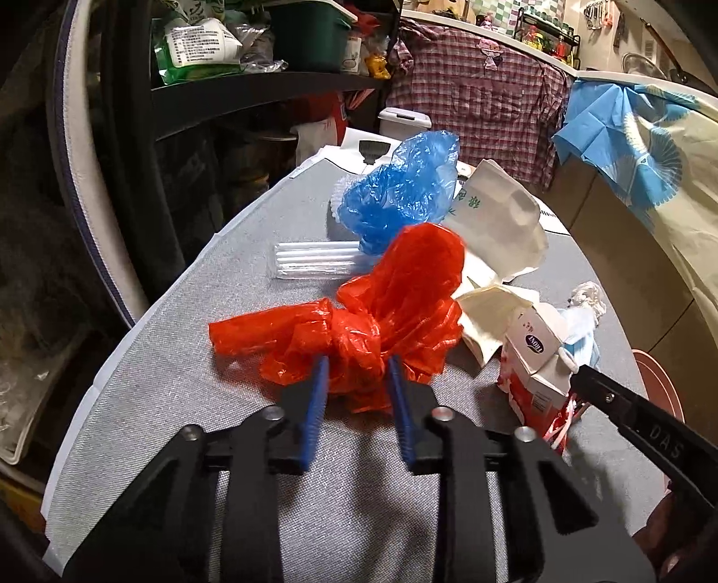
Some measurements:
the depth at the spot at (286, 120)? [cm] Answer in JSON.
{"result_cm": 49.6}
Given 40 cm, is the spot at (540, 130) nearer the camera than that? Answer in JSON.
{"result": false}
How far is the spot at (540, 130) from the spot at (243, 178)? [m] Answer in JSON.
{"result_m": 1.160}
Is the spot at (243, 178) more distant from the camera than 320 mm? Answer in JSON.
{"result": true}
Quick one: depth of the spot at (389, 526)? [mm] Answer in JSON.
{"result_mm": 99}
